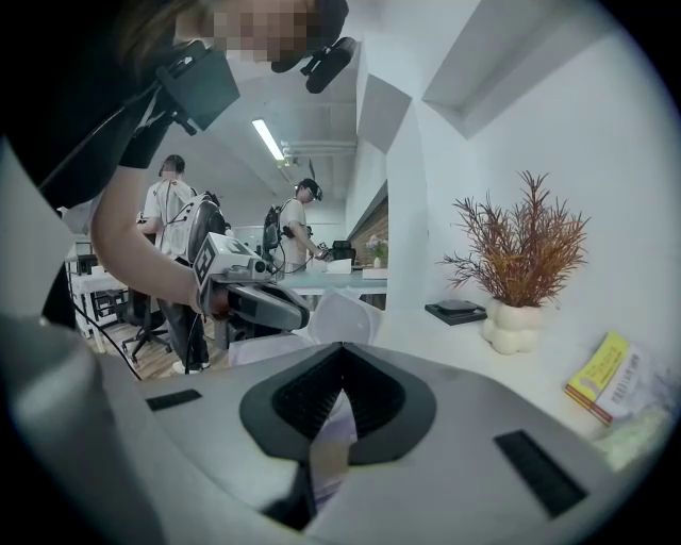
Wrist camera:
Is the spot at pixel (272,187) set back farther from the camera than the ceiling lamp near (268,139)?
Yes

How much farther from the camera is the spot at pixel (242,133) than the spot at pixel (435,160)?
5.7 feet

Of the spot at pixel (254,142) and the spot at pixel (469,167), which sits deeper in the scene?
The spot at pixel (254,142)

